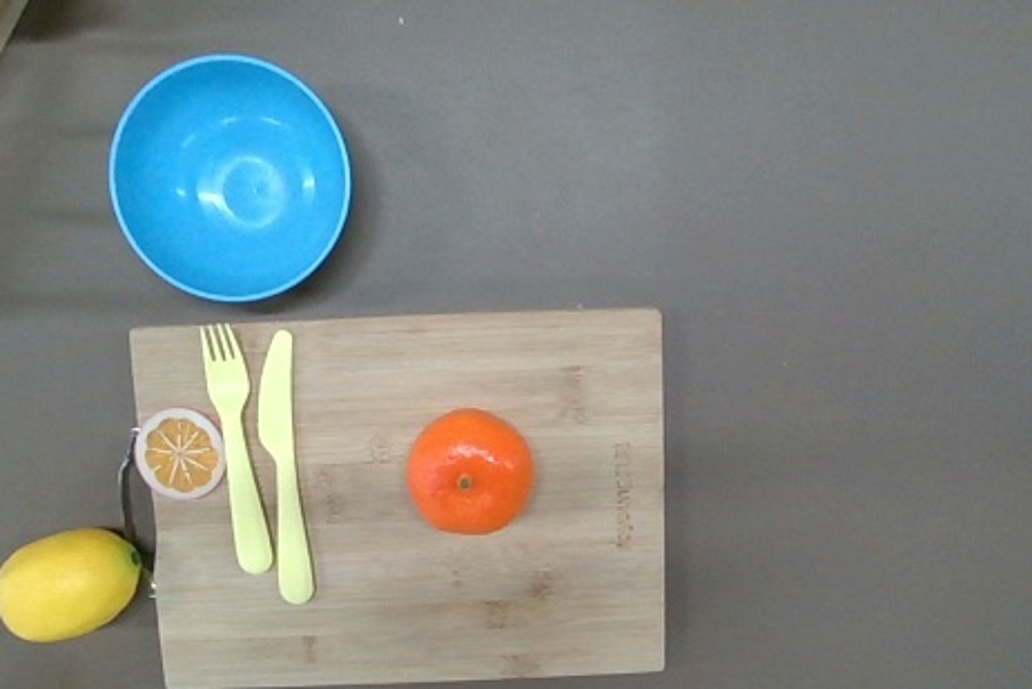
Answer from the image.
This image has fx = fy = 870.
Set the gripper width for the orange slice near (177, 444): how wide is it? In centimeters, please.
Something like 5.5 cm.
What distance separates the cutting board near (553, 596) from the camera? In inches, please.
Approximately 22.0 in.
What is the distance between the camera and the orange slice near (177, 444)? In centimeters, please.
I'd estimate 53.8 cm.
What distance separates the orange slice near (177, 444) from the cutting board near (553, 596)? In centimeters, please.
25.7 cm
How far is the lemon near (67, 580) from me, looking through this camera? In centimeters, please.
It's 51.4 cm away.
